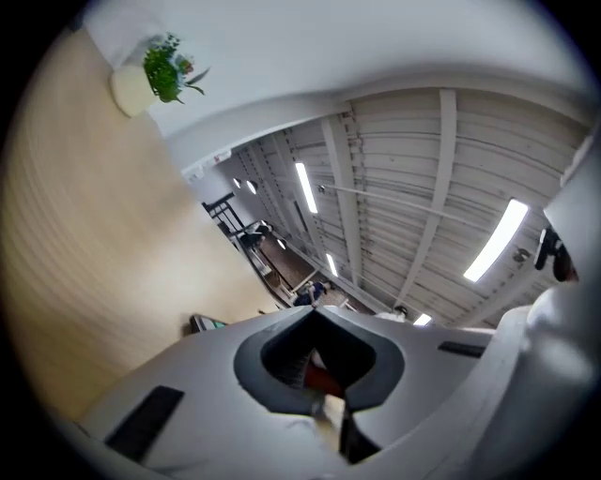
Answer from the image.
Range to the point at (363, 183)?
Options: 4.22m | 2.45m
2.45m
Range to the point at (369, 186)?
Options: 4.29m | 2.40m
2.40m
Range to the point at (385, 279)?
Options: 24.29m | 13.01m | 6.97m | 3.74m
3.74m
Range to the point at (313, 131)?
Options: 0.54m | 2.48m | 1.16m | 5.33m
2.48m
